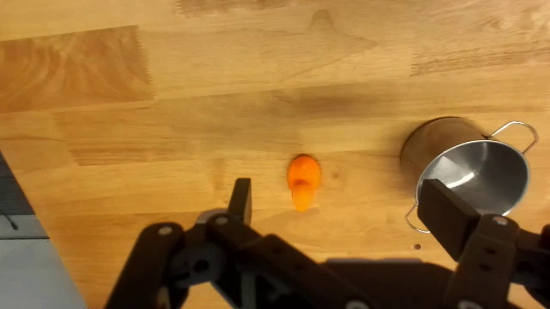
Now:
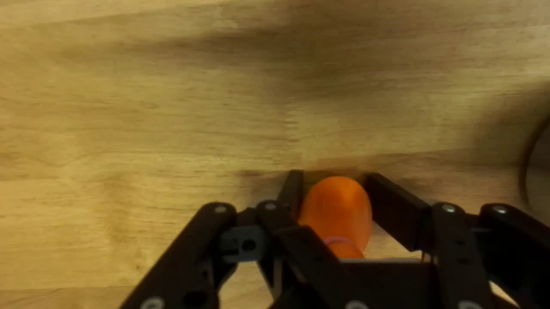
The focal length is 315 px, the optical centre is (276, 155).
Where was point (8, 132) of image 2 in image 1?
[173, 139]
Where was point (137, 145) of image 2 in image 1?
[231, 146]
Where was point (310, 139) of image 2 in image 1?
[309, 144]
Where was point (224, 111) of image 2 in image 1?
[271, 132]
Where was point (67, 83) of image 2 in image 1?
[202, 119]
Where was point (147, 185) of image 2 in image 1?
[234, 163]
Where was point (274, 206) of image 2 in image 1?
on the gripper
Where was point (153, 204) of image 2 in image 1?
[236, 171]
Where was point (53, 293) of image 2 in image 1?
[182, 214]
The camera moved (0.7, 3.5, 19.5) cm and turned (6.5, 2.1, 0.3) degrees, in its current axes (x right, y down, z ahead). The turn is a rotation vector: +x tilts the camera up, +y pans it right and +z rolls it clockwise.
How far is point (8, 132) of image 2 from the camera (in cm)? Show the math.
Match in image 1: (173, 139)
Lens distortion: small
Corrected for the turn = (173, 139) rotated by (-6.5, -2.1, -0.3) degrees = (160, 175)
Shift in x = 160 - 8 = 152 px
Pixels from centre = 160 - 276 = -116 px
Depth = (focal length * move right - pixels from centre * move ahead) / shift = (315 * 0.7 - (-116) * 19.5) / 152 = (220.5 - (-2262)) / 152 = 2482.5 / 152 = 16.3 cm
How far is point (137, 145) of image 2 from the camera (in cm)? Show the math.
Match in image 1: (231, 146)
Lens distortion: small
Corrected for the turn = (231, 146) rotated by (-6.5, -2.1, -0.3) degrees = (219, 182)
Shift in x = 219 - 137 = 82 px
Pixels from centre = 219 - 276 = -57 px
Depth = (focal length * move right - pixels from centre * move ahead) / shift = (315 * 0.7 - (-57) * 19.5) / 82 = (220.5 - (-1111.5)) / 82 = 1332 / 82 = 16.2 cm
